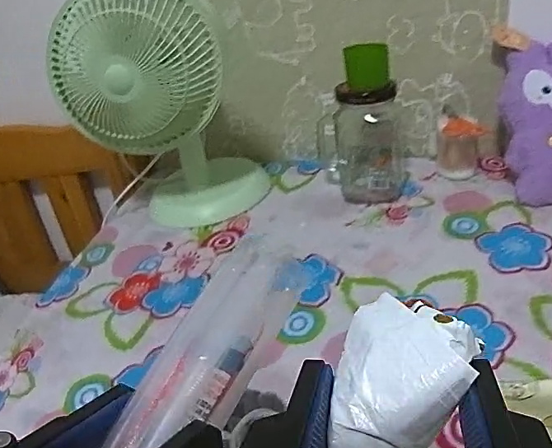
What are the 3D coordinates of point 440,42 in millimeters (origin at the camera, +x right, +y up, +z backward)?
(208, 244, -619)

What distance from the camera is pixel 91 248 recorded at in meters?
0.640

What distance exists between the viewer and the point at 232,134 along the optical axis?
76.8cm

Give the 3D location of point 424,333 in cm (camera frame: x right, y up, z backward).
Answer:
(3.2, -2.4, -10.5)

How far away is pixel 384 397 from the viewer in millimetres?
102

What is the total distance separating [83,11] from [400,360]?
20.27 inches

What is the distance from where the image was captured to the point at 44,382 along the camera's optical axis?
1.436 ft

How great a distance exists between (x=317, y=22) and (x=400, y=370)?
0.627 m

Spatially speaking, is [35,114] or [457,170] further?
[35,114]

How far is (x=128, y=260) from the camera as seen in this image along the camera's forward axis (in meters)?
0.597

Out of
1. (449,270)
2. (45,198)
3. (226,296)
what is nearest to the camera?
(226,296)

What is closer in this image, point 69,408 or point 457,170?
point 69,408

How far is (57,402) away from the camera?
413 millimetres

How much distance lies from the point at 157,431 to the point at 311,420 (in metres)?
0.054

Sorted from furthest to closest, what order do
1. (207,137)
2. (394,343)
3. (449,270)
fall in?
(207,137) → (449,270) → (394,343)

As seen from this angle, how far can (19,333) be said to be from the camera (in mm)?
506

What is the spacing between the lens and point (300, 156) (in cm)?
75.8

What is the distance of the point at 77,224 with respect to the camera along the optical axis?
0.901m

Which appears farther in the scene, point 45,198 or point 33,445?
point 45,198

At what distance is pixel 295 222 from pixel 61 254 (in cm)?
61.7

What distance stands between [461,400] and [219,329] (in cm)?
6.9

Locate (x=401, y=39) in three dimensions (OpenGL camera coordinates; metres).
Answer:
(0.158, 0.247, -0.631)

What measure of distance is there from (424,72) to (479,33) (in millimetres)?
92
